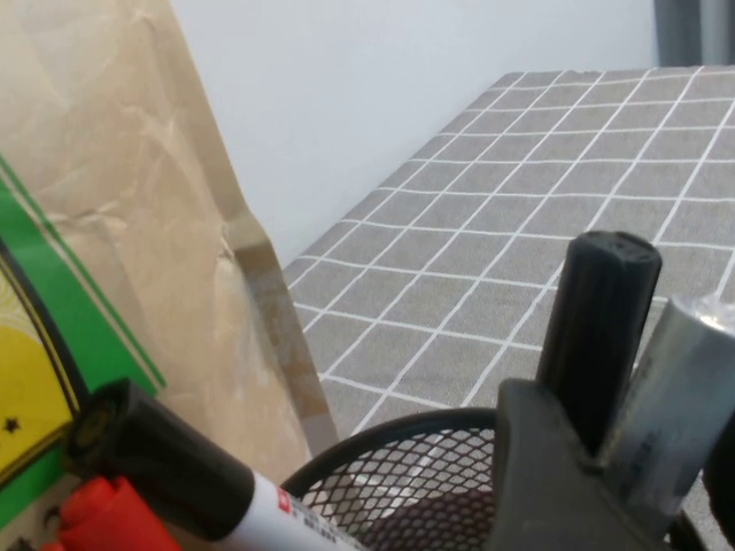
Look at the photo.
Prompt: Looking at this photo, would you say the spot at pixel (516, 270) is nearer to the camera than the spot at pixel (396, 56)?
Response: yes

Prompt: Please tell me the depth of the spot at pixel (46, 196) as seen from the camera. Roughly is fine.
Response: 12 cm

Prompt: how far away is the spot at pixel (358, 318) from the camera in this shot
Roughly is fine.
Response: 39 cm

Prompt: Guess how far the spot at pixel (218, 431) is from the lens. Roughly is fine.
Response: 15 cm

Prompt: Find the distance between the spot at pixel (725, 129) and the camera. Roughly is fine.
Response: 45 cm

